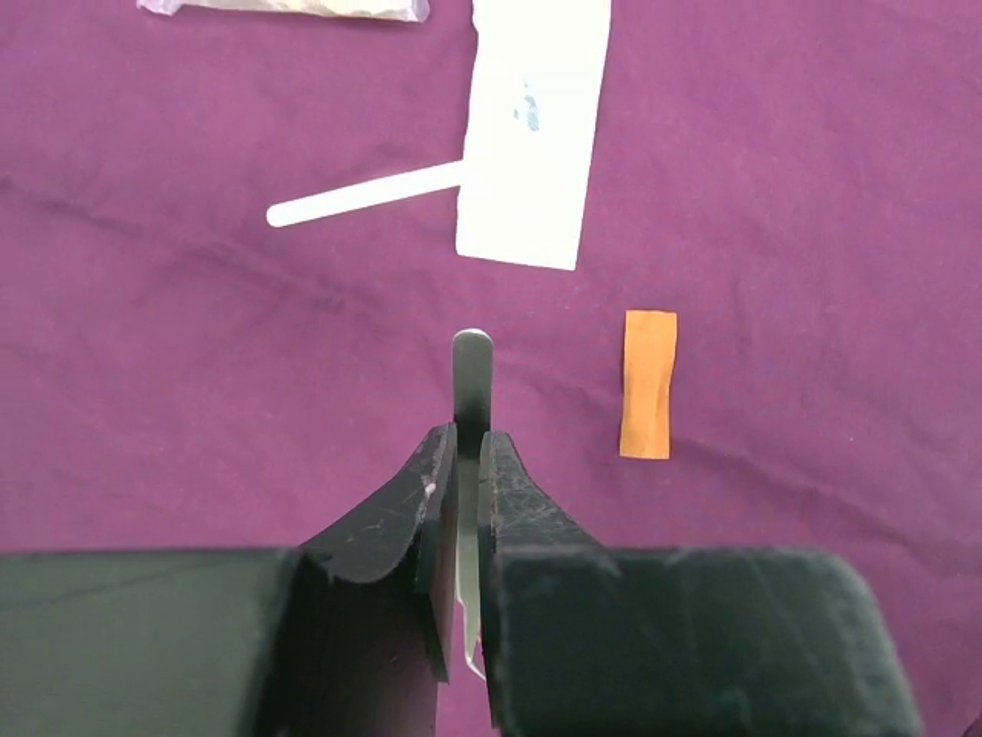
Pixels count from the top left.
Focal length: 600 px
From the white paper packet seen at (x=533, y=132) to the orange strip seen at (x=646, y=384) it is 4 inches.
